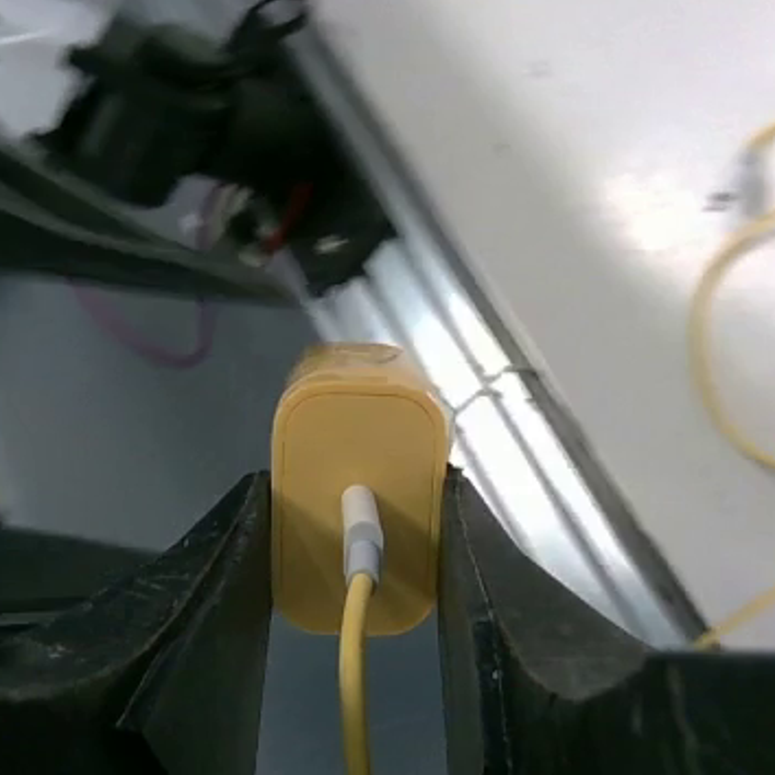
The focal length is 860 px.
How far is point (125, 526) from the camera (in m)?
0.642
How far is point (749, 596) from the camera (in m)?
0.340
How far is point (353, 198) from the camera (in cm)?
48.7
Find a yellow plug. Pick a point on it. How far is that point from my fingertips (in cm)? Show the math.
Where the fingertips would meet: at (356, 492), depth ≈ 14.9 cm
Yellow plug: at (362, 421), depth ≈ 13.4 cm
Forward = object depth - fingertip depth = 13.4 - 14.9 = -1.5 cm
Right of the fingertips ≈ 0.1 cm
Down from the fingertips ≈ -1.3 cm
Distance = √(forward² + right² + down²) = √((-1.5)² + 0.1² + (-1.3)²) = 2.0 cm
